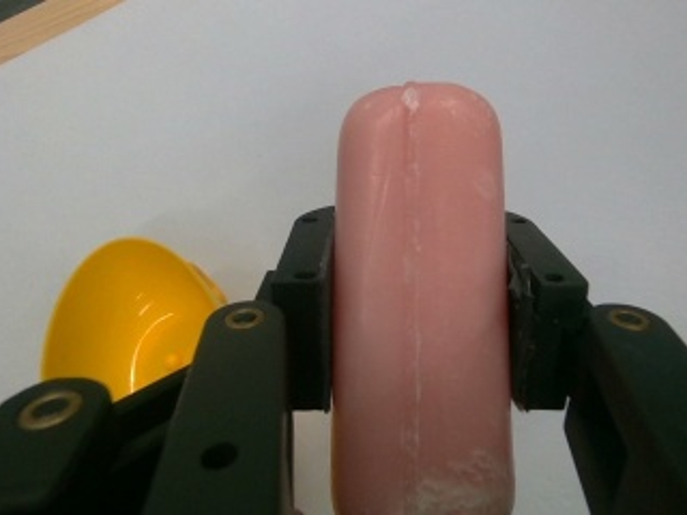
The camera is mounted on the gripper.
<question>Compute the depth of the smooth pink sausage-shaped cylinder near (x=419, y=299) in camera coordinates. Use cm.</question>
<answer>It's roughly 6.6 centimeters from the lens.</answer>
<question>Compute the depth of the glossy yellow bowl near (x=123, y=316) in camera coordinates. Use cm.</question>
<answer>It's roughly 19.8 centimeters from the lens.</answer>
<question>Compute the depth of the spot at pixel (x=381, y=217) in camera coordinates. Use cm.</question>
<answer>It's roughly 6.8 centimeters from the lens.</answer>
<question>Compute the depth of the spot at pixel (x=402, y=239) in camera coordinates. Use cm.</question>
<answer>It's roughly 6.7 centimeters from the lens.</answer>
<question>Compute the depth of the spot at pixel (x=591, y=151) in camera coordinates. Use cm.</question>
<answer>It's roughly 24.0 centimeters from the lens.</answer>
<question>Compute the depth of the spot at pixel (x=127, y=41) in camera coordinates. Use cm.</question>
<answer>It's roughly 30.1 centimeters from the lens.</answer>
